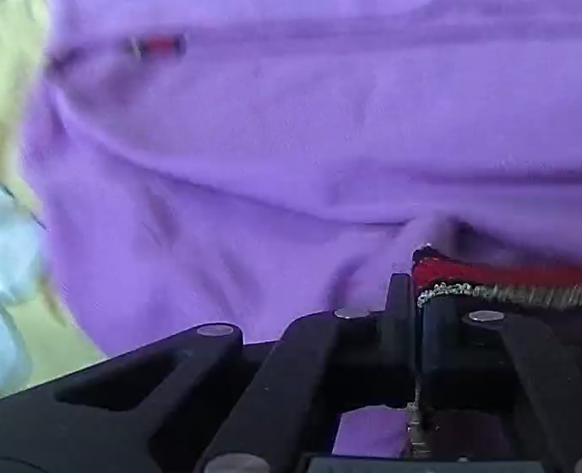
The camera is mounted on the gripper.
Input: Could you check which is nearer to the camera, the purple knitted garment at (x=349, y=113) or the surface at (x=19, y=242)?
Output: surface at (x=19, y=242)
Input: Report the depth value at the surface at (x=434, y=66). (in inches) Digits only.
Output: 13
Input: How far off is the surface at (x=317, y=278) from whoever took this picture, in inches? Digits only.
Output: 8
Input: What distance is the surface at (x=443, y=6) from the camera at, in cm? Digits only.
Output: 38
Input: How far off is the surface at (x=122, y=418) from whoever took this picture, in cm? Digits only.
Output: 8
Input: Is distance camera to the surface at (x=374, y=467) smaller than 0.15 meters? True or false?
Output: true
